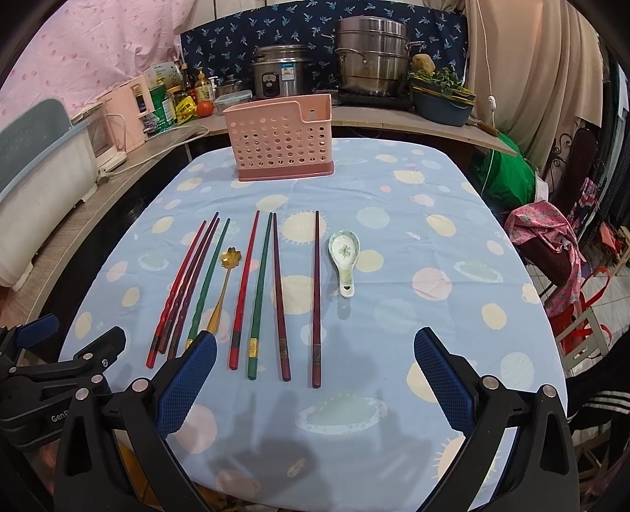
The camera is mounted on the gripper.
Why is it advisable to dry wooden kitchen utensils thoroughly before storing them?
Drying them thoroughly helps to prevent mould and warping.
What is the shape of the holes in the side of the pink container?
Round
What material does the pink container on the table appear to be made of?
Plastic
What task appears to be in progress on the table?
Sorting or putting away eating utensils
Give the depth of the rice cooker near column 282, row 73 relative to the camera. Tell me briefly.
Estimated at 27.9 inches.
